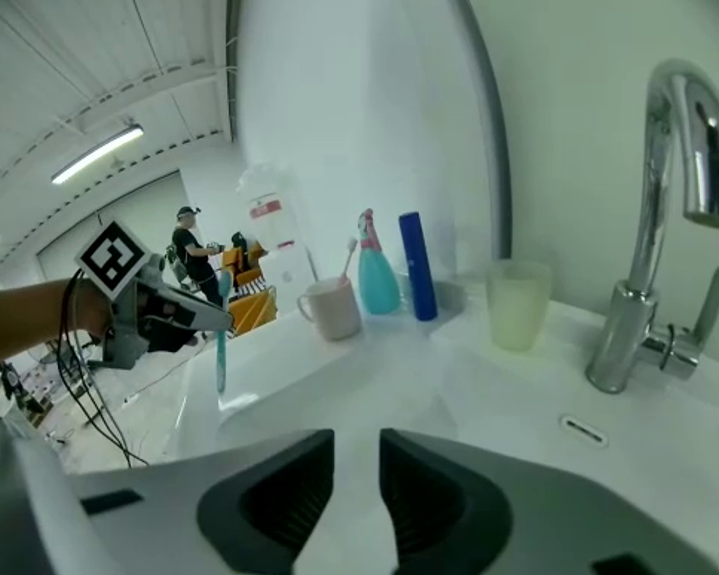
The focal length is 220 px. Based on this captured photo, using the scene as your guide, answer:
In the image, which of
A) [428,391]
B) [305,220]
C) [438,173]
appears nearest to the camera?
[428,391]

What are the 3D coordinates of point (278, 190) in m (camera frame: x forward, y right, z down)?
(1.216, -0.458, -0.563)

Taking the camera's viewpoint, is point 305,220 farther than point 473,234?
Yes

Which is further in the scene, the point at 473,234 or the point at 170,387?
the point at 170,387

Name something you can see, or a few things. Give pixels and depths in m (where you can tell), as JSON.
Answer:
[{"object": "pale green cup", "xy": [517, 305], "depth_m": 0.219}, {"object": "faucet", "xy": [660, 222]}]

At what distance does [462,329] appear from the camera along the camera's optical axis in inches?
12.29

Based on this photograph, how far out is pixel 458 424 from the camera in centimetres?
19.4

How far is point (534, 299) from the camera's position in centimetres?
21.0

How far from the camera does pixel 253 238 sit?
11.863ft

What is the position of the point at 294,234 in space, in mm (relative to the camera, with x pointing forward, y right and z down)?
(1323, -387, -328)

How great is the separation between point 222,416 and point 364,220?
0.387 meters

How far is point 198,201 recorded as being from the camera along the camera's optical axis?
3344mm

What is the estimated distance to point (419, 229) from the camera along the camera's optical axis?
335mm

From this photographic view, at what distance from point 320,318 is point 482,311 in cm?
26.6

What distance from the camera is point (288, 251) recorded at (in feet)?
4.243

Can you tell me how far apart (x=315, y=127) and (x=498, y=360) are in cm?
82.5

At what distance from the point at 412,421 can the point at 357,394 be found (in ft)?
0.264

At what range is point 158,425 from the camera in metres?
1.319
